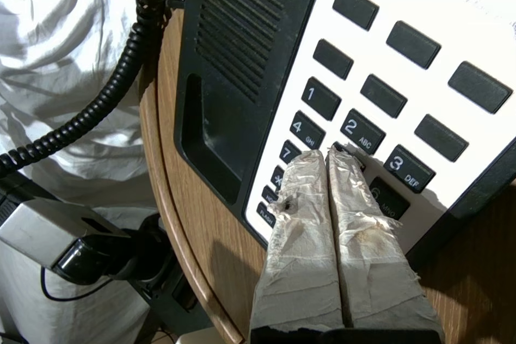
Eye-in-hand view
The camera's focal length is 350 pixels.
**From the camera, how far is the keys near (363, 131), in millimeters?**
From the lens, the keys near (363, 131) is about 117 mm away.

